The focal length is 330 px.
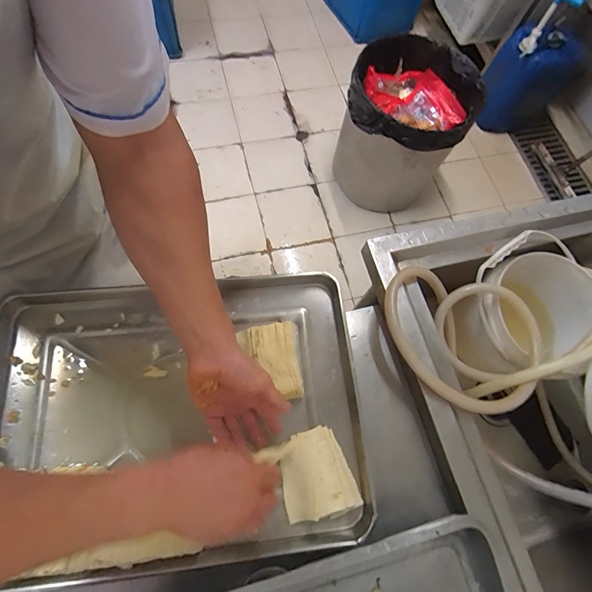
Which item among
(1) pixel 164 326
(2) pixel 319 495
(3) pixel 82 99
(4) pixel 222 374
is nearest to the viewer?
(3) pixel 82 99

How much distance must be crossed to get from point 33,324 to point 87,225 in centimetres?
18.9

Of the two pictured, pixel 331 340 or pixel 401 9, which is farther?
pixel 401 9

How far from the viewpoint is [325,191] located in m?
1.580

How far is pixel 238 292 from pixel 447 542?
1.616ft

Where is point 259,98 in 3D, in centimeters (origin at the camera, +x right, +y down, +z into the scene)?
(-18.7, -101.9, 171.9)

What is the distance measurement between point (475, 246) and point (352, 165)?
921 mm

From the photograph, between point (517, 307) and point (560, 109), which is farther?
point (560, 109)

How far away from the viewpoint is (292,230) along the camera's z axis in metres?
1.515

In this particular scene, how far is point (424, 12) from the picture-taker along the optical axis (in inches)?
72.72

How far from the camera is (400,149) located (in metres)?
1.205

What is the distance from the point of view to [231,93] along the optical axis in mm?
1700

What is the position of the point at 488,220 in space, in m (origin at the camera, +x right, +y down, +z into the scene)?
(0.393, -0.155, 0.680)

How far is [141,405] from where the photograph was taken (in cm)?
53.9

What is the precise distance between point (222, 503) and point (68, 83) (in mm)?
398

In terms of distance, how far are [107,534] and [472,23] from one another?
86.60 inches

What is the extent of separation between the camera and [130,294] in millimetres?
592

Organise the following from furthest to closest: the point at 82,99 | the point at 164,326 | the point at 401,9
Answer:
1. the point at 401,9
2. the point at 164,326
3. the point at 82,99

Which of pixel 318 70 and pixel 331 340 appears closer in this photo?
pixel 331 340

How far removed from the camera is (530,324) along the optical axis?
616mm

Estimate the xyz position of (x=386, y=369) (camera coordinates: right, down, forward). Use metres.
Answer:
(0.161, 0.131, 0.597)

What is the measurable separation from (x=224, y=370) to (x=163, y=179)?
9.18 inches

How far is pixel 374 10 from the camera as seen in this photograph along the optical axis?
1618mm
